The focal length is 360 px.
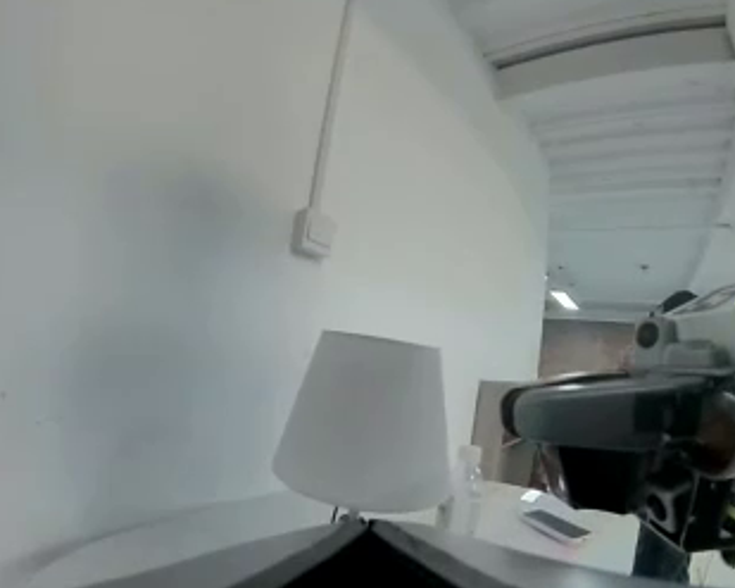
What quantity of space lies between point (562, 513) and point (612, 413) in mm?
881

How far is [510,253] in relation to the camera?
1.741m

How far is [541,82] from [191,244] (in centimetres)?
181.6

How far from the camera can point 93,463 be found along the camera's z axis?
445 millimetres

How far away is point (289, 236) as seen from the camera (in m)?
0.761

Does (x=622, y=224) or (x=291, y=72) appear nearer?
(x=291, y=72)

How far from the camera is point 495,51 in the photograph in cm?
167.6

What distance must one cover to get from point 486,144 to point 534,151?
2.734ft

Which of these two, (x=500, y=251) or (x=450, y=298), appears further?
(x=500, y=251)

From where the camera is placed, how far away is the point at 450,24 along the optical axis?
1.416m

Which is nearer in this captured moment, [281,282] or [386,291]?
[281,282]

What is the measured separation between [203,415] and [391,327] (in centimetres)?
56.5

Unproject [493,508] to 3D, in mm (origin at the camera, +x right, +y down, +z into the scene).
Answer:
(324, 535, 780)

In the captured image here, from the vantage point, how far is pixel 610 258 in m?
3.557

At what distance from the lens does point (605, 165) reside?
7.550 ft

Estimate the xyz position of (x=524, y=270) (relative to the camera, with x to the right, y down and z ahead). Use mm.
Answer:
(864, -146, 1907)

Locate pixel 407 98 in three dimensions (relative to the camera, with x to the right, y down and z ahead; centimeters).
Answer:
(12.9, -63.8, 112.0)

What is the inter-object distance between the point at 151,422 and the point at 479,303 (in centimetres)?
124.9

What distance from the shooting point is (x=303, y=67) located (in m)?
0.807

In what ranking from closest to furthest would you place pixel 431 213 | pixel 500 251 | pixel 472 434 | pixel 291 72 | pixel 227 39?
pixel 227 39 < pixel 291 72 < pixel 431 213 < pixel 472 434 < pixel 500 251

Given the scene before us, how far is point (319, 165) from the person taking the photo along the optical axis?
2.722 feet

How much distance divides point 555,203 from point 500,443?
2.388 meters

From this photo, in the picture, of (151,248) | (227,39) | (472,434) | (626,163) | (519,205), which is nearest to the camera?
(151,248)
